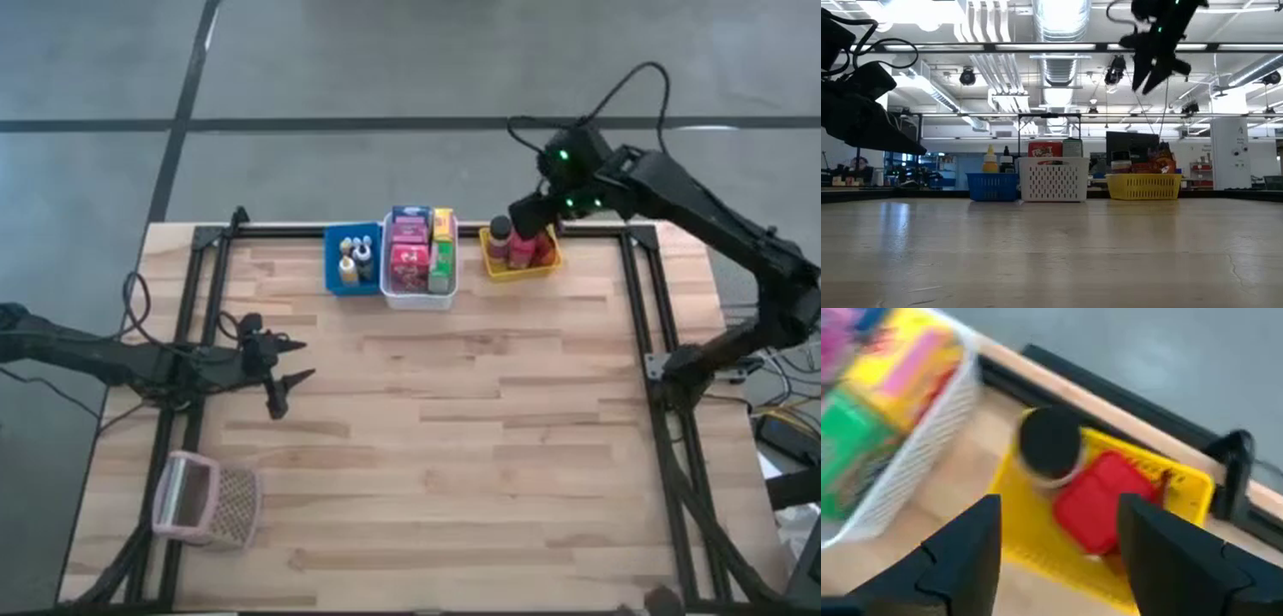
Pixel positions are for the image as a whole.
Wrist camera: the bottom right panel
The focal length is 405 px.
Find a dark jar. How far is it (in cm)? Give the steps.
Position in the image: (1048, 439)
Opposite edges: (1047, 480), (1050, 406)
Apparent span = √((1050 − 1047)² + (480 − 406)²) = 74 px
Physical span ≈ 4.6 cm
Depth = focal length × physical span ÷ apparent span = 405 × 4.6 ÷ 74 = 25.2 cm
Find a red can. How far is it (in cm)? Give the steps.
Position in the image: (1097, 510)
Opposite edges: (1072, 536), (1135, 470)
Apparent span = √((1135 − 1072)² + (536 − 470)²) = 91 px
Physical span ≈ 6.1 cm
Depth = focal length × physical span ÷ apparent span = 405 × 6.1 ÷ 91 = 27.1 cm
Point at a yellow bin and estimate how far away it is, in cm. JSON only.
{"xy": [1179, 489], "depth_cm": 32.3}
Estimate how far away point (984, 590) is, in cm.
8.4
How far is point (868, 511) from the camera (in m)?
0.287
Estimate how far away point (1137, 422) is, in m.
0.364
